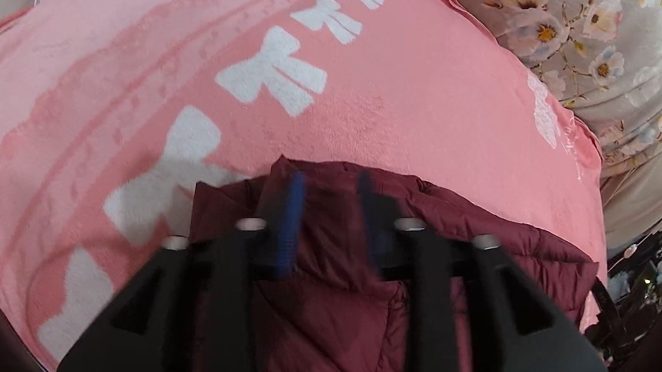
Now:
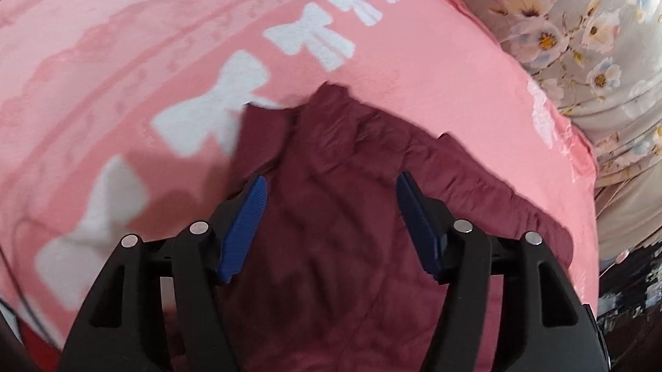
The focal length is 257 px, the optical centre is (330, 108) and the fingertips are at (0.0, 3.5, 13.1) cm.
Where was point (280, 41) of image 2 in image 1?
[234, 86]
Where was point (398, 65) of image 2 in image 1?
[381, 90]
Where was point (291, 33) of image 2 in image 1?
[248, 73]
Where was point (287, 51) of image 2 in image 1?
[243, 98]
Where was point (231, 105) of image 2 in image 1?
[180, 181]
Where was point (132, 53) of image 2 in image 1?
[79, 123]
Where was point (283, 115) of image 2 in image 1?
[236, 190]
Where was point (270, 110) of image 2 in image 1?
[220, 188]
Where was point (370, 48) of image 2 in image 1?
[346, 74]
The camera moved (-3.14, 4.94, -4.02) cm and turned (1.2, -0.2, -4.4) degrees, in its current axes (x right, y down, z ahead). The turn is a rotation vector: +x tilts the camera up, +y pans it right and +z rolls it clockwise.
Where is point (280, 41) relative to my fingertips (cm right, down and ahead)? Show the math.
In image 1: (234, 86)
Lens distortion: small
Without the rotation = (234, 86) rotated by (-1.2, 0.2, 4.4) degrees = (237, 84)
Disparity in x = 237 - 280 = -43 px
Pixels from centre = 237 - 330 = -93 px
Depth = (focal length × move right - pixels from centre × move ahead) / disparity = (257 × (-3.14) - (-93) × (-4.02)) / (-43) = (-806.98 - 373.86) / (-43) = -1180.84 / (-43) = 27.5 cm
Right of the camera ≈ -5.5 cm
Down from the camera ≈ -7.4 cm
Offset = (right, down, depth) - fingertips = (-5.5, -7.4, 27.5) - (0.0, 3.5, 13.1) = (-5.5, -10.9, 14.4) cm
Between the fingers? no
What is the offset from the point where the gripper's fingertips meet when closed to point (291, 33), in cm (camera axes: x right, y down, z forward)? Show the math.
In image 1: (248, 73)
Lens distortion: small
Without the rotation = (248, 73) rotated by (-1.2, 0.2, 4.4) degrees = (252, 72)
Disparity in x = 252 - 291 = -39 px
Pixels from centre = 252 - 330 = -78 px
Depth = (focal length × move right - pixels from centre × move ahead) / disparity = (257 × (-3.14) - (-78) × (-4.02)) / (-39) = (-806.98 - 313.56) / (-39) = -1120.54 / (-39) = 28.7 cm
Right of the camera ≈ -4.5 cm
Down from the camera ≈ -8.7 cm
Offset = (right, down, depth) - fingertips = (-4.5, -8.7, 28.7) - (0.0, 3.5, 13.1) = (-4.5, -12.2, 15.6) cm
Between the fingers? no
